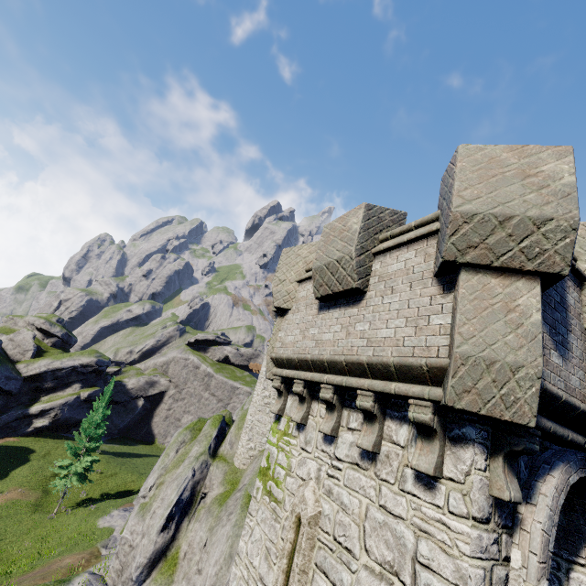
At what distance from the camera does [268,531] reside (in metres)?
5.79

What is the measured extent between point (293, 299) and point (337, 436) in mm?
3583

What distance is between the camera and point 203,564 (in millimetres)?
14883

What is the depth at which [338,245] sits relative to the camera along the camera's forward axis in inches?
235

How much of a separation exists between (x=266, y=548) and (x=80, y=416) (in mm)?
55780

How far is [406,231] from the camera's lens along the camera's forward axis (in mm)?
5289

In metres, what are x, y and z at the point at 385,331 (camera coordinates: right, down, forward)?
(1.47, 0.62, 4.68)

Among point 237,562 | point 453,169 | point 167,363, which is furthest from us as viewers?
point 167,363

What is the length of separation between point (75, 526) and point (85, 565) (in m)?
10.2

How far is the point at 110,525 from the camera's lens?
25203 mm

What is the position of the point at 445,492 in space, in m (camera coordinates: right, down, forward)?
(1.83, 2.39, 3.52)

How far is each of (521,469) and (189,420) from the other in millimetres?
61516

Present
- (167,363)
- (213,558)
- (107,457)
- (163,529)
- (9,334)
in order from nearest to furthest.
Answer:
(213,558)
(163,529)
(107,457)
(9,334)
(167,363)

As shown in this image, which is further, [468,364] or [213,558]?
[213,558]

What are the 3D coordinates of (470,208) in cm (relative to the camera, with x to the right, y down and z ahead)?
(227, -108, 375)

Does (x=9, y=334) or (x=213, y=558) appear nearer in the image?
(x=213, y=558)

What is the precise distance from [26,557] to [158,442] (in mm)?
33104

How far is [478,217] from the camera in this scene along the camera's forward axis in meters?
3.71

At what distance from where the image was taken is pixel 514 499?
3287 mm

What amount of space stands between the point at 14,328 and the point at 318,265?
2636 inches

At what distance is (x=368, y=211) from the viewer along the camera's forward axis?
5820 millimetres

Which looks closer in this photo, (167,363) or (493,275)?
(493,275)

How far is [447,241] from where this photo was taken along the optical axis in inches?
150
